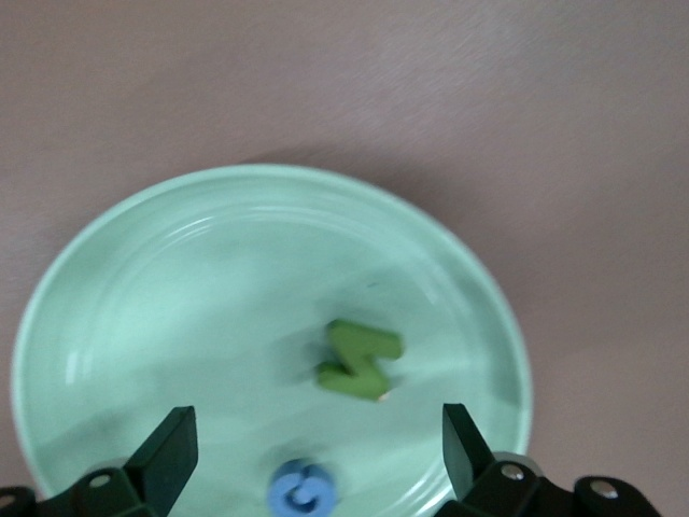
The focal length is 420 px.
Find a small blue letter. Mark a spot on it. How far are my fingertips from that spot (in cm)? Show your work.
Where the fingertips would meet: at (319, 412), depth ~ 16.4 cm
Small blue letter: at (303, 488), depth ~ 18.8 cm
Forward = object depth - fingertip depth = 18.8 - 16.4 = 2.4 cm
Right of the fingertips ~ -0.9 cm
Down from the fingertips ~ 4.4 cm
Total distance = sqrt(forward**2 + right**2 + down**2) = sqrt(2.4**2 + (-0.9)**2 + 4.4**2) = 5.1 cm
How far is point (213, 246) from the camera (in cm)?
16.5
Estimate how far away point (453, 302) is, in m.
0.163
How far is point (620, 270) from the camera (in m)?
0.170
